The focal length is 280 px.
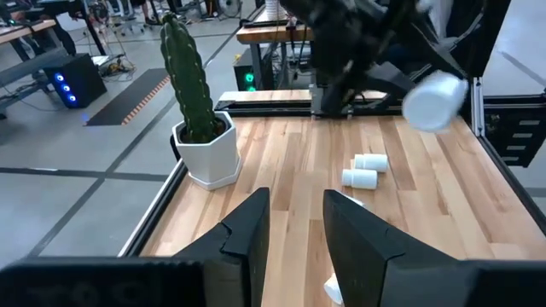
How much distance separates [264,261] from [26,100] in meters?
4.827

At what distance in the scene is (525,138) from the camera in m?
0.776

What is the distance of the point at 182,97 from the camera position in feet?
1.757

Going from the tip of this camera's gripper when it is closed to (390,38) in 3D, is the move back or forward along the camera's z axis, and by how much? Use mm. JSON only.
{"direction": "forward", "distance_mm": 156}

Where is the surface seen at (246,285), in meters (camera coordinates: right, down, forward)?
(-0.007, 0.030, 0.064)

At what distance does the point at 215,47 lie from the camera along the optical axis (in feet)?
14.695

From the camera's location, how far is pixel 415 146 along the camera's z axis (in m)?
0.694

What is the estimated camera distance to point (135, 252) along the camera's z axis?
1.724 feet

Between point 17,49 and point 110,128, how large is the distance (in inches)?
70.32

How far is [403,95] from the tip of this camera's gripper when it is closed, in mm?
232

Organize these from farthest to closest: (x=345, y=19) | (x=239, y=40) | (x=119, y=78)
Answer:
(x=119, y=78)
(x=239, y=40)
(x=345, y=19)

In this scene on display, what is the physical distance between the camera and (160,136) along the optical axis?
2.488 meters

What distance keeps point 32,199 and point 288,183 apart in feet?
7.476

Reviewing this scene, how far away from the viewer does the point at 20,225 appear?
1.807 m

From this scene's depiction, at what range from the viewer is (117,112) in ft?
9.786

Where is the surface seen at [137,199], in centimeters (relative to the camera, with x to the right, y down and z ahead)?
(-93.1, 30.0, 186.8)

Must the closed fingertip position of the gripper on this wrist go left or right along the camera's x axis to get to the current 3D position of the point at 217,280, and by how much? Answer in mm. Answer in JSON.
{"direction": "left", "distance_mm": 19}

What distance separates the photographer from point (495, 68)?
2.766 metres

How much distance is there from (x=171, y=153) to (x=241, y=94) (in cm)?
144.5

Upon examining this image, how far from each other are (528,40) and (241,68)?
3.408 metres

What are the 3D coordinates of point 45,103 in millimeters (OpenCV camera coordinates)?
(-2874, -654, 3427)

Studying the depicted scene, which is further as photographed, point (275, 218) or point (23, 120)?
point (23, 120)

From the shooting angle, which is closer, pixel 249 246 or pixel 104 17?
pixel 249 246

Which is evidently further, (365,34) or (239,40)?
(239,40)

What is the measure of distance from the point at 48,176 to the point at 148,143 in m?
0.805

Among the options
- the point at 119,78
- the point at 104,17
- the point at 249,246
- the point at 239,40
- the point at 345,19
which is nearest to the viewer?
the point at 249,246

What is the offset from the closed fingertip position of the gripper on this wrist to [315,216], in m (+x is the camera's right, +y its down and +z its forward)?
(0.071, 0.103, 0.450)
